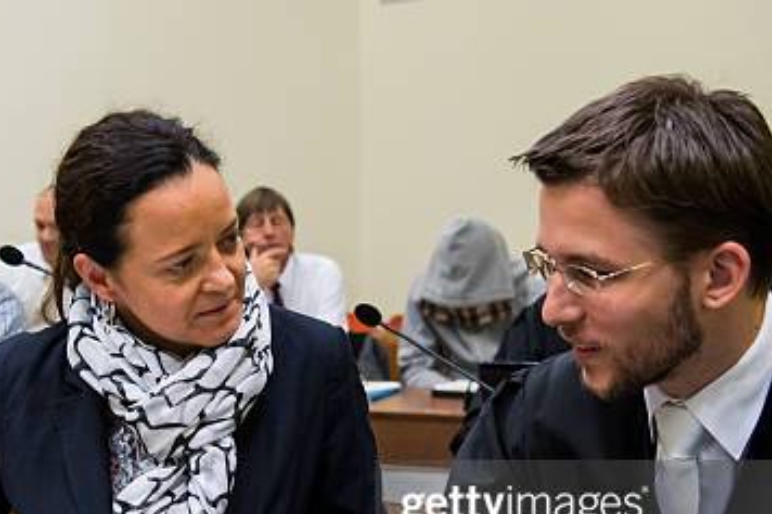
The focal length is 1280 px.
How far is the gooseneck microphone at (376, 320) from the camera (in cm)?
234.7
